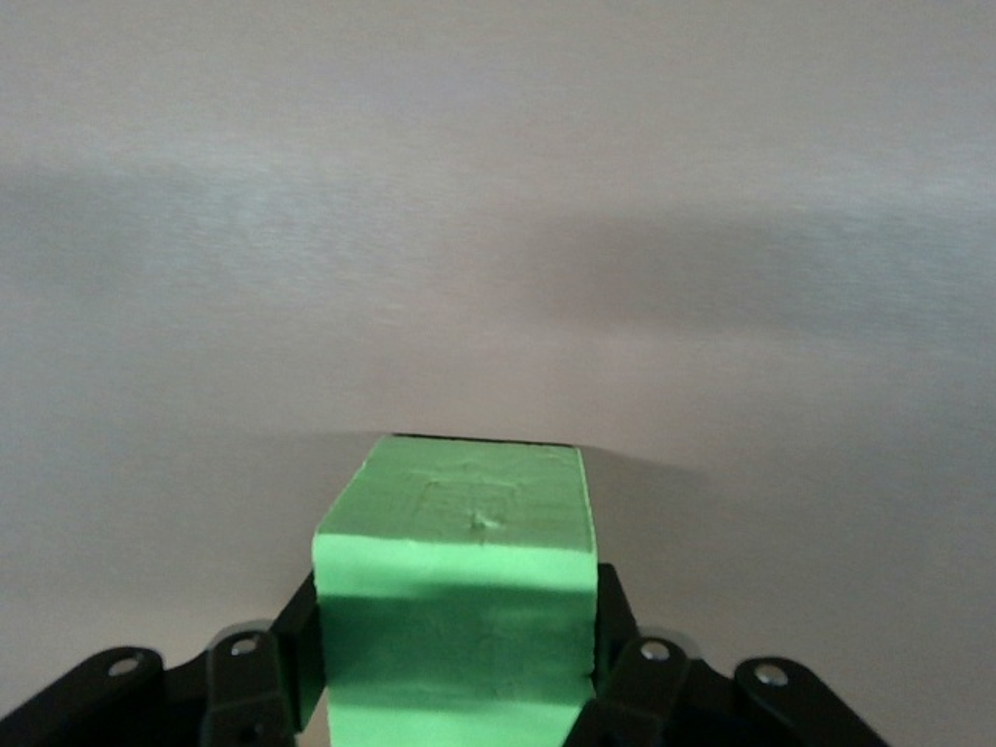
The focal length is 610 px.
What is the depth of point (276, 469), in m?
0.193
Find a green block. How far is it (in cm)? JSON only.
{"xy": [455, 548], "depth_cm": 12.3}
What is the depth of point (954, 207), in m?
0.159
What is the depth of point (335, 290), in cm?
17.9
